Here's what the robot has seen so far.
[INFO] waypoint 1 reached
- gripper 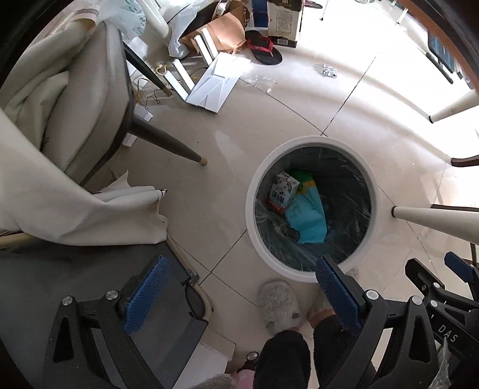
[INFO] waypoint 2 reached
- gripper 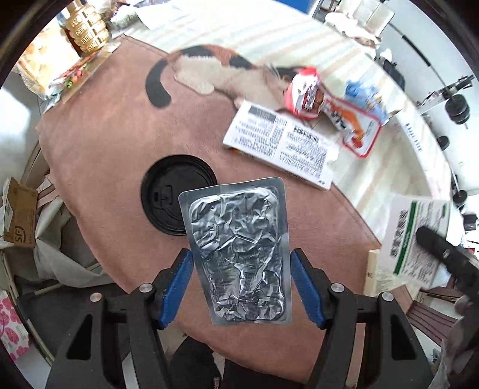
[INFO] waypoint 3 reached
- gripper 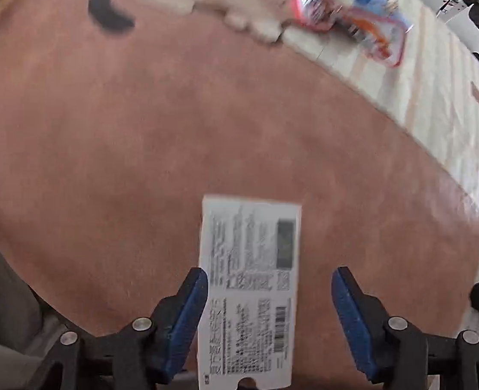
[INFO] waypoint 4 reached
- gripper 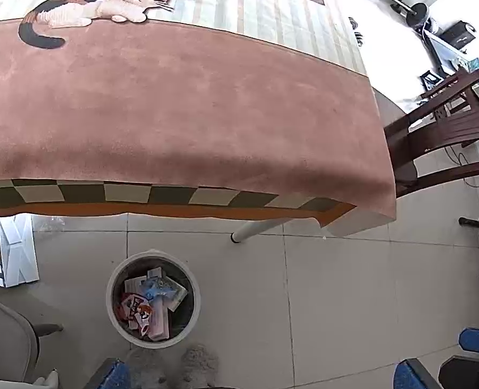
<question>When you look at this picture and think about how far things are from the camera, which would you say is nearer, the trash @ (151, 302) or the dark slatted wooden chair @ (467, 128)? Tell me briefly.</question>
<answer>The trash is closer.</answer>
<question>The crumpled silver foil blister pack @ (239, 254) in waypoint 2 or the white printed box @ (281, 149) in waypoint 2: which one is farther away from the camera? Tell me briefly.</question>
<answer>the white printed box</answer>
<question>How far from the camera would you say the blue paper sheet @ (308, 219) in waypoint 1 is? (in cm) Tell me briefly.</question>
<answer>Roughly 43.0 cm from the viewpoint.</answer>
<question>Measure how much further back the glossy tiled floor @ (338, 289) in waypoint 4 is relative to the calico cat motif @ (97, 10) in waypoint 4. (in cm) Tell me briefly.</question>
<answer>78.0 cm.</answer>
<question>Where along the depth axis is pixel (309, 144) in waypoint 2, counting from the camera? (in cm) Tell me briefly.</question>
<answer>It's roughly 23.5 cm from the lens.</answer>
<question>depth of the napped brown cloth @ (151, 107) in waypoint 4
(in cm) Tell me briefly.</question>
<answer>That's 43.8 cm.</answer>
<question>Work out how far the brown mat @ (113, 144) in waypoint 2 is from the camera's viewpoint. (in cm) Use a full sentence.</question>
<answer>The camera is 21.8 cm from the brown mat @ (113, 144) in waypoint 2.</answer>
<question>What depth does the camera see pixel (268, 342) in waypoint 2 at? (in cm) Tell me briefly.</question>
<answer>About 21.0 cm from the camera.</answer>
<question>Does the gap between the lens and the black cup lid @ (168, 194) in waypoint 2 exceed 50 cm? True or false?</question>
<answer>False.</answer>
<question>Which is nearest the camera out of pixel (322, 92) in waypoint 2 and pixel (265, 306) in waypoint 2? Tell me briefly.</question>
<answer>Pixel (265, 306) in waypoint 2, it seems.</answer>
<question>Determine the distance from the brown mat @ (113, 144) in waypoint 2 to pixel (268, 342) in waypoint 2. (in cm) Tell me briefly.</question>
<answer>Around 37.3 cm, point to point.</answer>
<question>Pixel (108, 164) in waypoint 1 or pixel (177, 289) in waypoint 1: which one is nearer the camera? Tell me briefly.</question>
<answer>Closer: pixel (177, 289) in waypoint 1</answer>
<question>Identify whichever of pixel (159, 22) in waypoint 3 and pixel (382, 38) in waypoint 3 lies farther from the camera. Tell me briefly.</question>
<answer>Pixel (382, 38) in waypoint 3.</answer>
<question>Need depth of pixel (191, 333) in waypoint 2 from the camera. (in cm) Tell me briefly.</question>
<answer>That's 20.3 cm.</answer>
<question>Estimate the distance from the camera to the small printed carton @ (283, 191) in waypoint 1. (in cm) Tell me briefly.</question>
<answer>It's about 40.6 cm away.</answer>
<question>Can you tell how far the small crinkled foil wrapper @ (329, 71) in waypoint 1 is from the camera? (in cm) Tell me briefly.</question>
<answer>About 50.0 cm.</answer>
